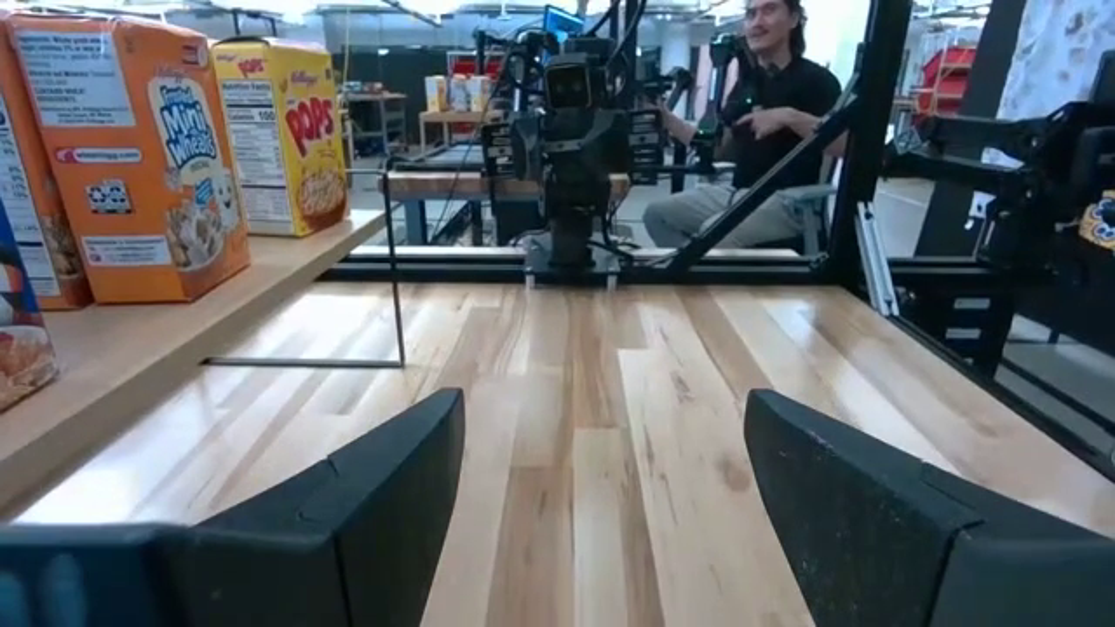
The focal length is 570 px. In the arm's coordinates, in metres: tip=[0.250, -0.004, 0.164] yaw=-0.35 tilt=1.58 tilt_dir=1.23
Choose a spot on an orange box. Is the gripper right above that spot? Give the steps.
Orange box: pixel (117, 70)
Spot straight below the gripper: below the image
Error right in the image ≈ -0.191 m
Error up in the image ≈ 0.149 m
Image right, in the arm's axes = (cos(yaw), sin(yaw)) = (cos(-0.35), sin(-0.35)) = (0.939, -0.343)
Image up, in the arm's axes = (-sin(yaw), cos(yaw)) = (0.343, 0.939)
Move = error right × image right + error up × image up = -0.191 × (0.939, -0.343) + 0.149 × (0.343, 0.939) = (-0.128, 0.205) m
Target = tip + move = (0.250, -0.004) + (-0.128, 0.205) = (0.122, 0.201) m
Length of the move = √((-0.128)² + 0.205²) = 0.242 m
Lined up (within 0.02 m)? 0.242 ≥ 0.02, so no
